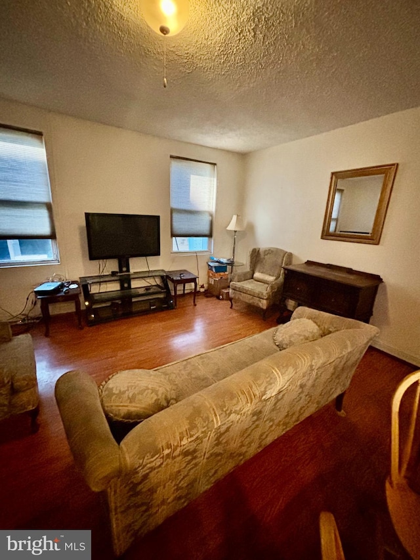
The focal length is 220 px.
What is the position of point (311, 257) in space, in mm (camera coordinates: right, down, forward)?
(1494, -338, 3217)

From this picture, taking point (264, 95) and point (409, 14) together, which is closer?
point (409, 14)

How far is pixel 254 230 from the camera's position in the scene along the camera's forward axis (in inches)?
164

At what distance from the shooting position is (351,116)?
2396mm

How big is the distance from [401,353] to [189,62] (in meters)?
3.45

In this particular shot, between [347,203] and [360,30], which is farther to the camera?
[347,203]

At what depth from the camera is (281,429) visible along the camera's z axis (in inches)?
50.4

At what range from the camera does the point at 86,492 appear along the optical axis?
3.87 feet

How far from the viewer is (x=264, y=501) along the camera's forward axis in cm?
117

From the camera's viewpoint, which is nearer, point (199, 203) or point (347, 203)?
point (347, 203)

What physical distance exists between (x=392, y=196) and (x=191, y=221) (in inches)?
110

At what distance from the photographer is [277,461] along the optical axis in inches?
53.8

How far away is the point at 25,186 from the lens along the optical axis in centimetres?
267

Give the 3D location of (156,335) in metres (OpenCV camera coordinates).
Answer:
(-0.67, 0.70, 2.74)

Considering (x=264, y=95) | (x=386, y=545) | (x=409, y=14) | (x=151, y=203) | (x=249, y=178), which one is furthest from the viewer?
(x=249, y=178)

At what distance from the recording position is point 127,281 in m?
3.38

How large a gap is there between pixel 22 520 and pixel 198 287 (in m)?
3.49

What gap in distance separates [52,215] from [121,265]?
1.06 m

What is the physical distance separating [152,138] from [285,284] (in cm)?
294

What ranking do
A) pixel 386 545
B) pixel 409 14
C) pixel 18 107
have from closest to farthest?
1. pixel 386 545
2. pixel 409 14
3. pixel 18 107

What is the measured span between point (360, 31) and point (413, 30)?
0.98 ft

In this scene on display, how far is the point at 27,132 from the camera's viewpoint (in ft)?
8.45

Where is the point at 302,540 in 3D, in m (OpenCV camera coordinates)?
(0.43, 1.23, 1.03)
